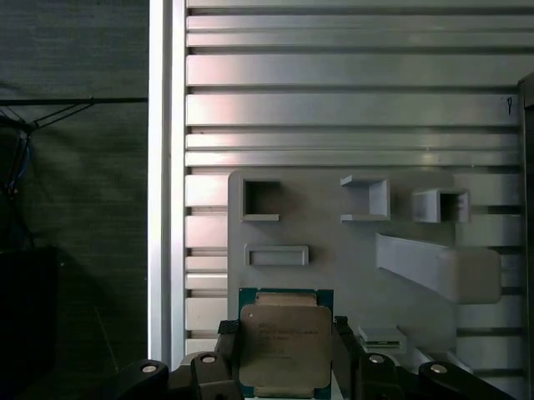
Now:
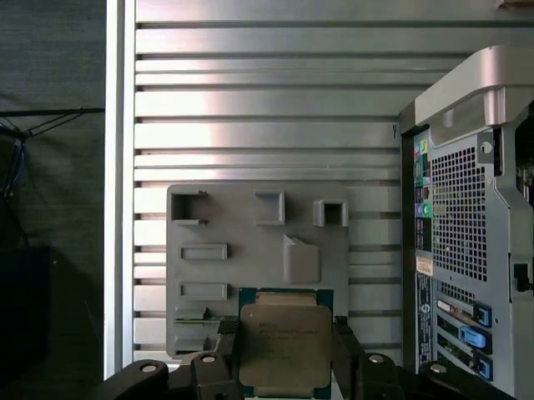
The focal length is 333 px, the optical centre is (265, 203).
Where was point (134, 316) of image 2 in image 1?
[186, 337]
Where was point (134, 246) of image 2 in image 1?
[185, 248]
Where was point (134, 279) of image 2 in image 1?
[186, 290]
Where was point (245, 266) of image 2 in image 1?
[328, 273]
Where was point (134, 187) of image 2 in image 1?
[185, 174]
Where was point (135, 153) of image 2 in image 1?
[186, 132]
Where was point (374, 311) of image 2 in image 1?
[485, 329]
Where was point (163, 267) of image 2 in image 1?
[223, 276]
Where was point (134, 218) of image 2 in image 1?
[185, 213]
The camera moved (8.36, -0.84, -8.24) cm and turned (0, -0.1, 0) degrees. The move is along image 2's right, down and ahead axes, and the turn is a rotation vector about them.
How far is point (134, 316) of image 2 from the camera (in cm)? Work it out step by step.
In image 1: (186, 337)
Lens distortion: small
Without the rotation = (186, 337) rotated by (0, 0.1, 0) degrees = (187, 337)
Shift in x = 187 - 134 = 53 px
Pixels from centre = 187 - 265 = -78 px
Depth = (focal length × move right - pixels from centre × move ahead) / shift = (333 × 8.36 - (-78) × (-8.24)) / 53 = (2783.88 - 642.72) / 53 = 2141.16 / 53 = 40.4 cm
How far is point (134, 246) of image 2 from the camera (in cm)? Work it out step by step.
In image 1: (185, 248)
Lens distortion: small
Without the rotation = (185, 248) rotated by (0, 0.1, 0) degrees = (186, 248)
Shift in x = 186 - 134 = 52 px
Pixels from centre = 186 - 265 = -79 px
Depth = (focal length × move right - pixels from centre × move ahead) / shift = (333 × 8.36 - (-79) × (-8.24)) / 52 = (2783.88 - 650.96) / 52 = 2132.92 / 52 = 41.0 cm
